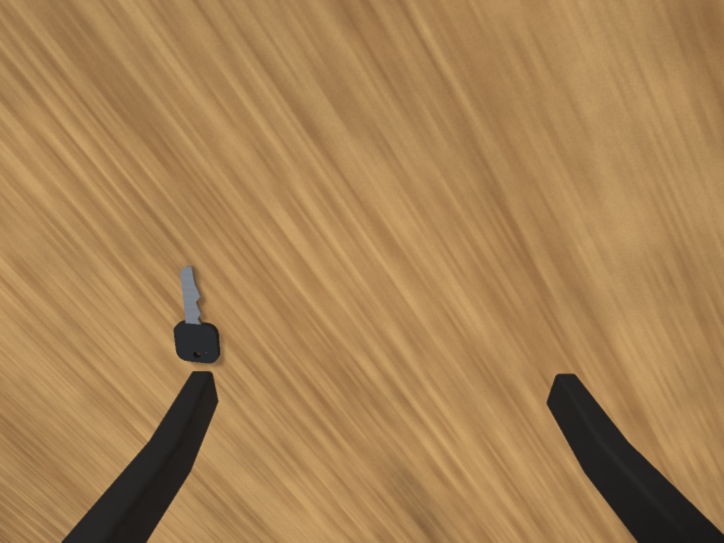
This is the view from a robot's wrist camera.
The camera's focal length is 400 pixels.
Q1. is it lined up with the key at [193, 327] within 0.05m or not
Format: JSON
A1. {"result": false}

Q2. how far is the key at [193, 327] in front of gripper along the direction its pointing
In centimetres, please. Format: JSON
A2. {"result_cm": 7.3}

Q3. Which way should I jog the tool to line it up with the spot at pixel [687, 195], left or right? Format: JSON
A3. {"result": "right"}

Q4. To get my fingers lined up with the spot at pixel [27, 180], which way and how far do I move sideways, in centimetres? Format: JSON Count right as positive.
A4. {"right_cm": -15.8}

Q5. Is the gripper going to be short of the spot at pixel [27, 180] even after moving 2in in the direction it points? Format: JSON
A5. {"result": true}

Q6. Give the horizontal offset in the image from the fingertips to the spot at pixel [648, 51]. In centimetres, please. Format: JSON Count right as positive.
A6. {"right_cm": 9.7}

